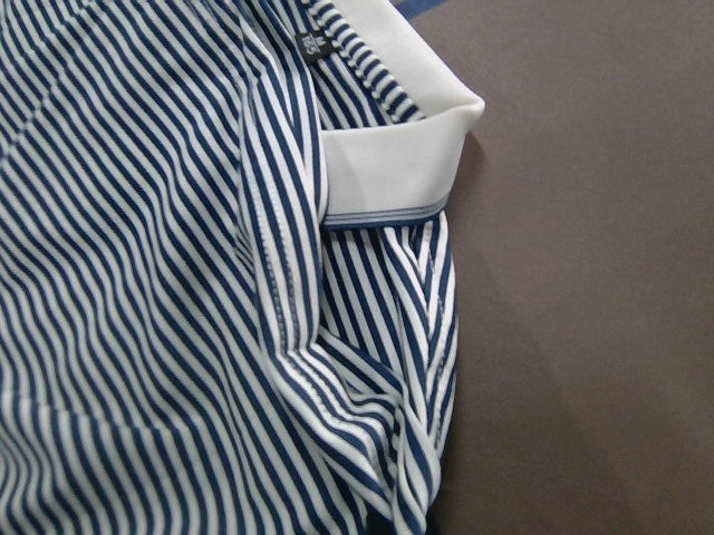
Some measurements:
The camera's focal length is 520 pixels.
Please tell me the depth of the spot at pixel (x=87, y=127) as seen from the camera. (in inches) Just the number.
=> 9
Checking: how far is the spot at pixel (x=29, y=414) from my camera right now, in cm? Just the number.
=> 20
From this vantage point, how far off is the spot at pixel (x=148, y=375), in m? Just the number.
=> 0.20
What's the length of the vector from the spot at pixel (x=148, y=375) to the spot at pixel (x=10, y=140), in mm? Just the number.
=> 137
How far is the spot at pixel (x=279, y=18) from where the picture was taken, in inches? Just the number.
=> 9
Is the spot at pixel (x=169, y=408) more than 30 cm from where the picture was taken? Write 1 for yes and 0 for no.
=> 0
